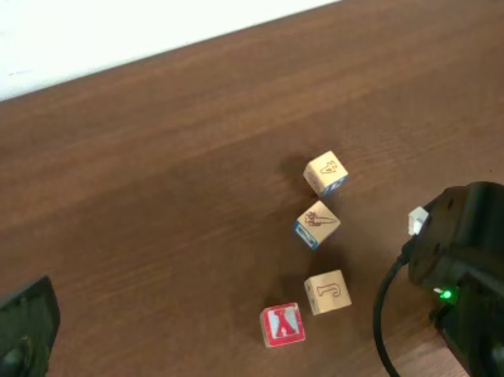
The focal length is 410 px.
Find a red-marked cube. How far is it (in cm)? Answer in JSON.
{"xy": [282, 326], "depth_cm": 33.8}
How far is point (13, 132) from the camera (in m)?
0.436
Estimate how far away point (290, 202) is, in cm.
42.2
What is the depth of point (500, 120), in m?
0.492
